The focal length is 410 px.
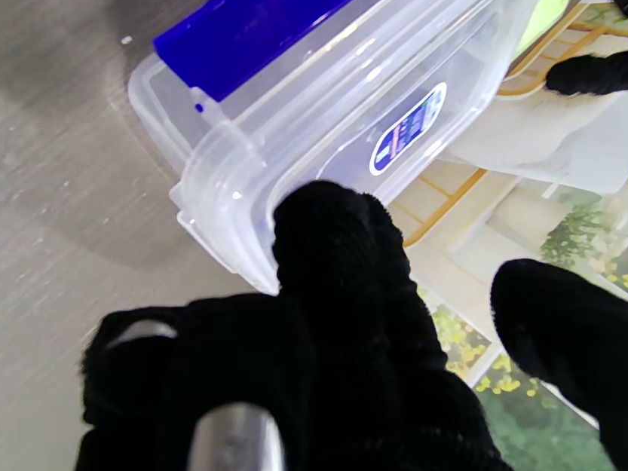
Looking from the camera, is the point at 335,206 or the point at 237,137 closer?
the point at 335,206

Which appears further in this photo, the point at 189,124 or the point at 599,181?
the point at 599,181

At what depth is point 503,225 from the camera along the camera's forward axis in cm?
48.3

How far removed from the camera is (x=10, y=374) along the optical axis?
0.728ft

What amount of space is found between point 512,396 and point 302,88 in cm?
39.6

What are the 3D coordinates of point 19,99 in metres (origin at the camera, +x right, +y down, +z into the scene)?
(-0.096, -0.044, 0.134)

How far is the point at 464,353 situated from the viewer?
1.423 feet

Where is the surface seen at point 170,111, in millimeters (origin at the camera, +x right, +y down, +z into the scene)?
(-57, -49, 163)

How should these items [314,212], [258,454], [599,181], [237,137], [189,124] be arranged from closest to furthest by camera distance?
[258,454] → [314,212] → [237,137] → [189,124] → [599,181]

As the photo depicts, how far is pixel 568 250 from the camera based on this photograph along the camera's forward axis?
0.450m

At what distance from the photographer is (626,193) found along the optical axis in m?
0.461

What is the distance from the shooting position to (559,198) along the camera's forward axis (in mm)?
481

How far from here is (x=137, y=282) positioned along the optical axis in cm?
25.6

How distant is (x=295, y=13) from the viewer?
0.476 feet

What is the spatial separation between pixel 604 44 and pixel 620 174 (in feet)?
0.791

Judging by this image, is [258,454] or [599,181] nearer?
[258,454]

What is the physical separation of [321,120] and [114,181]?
102 mm

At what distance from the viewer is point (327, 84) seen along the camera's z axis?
0.147m

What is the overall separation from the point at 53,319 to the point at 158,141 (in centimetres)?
12.0

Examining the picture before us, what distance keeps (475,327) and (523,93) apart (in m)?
0.350

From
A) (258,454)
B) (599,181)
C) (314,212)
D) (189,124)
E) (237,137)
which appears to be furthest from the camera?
(599,181)

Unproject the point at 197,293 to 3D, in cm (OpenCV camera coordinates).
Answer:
(-9.2, 4.6, 32.9)

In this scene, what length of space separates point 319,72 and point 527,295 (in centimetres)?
10.3
